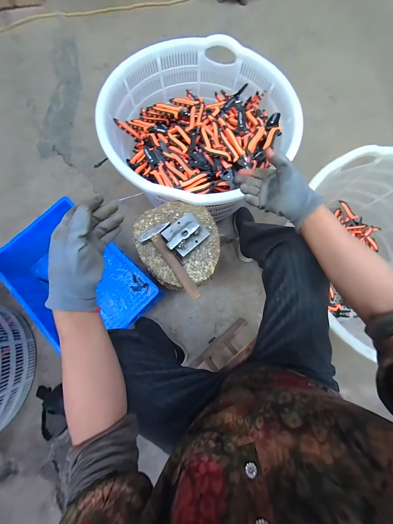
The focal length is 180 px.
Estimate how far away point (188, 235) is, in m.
0.429
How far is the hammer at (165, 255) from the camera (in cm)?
45.4
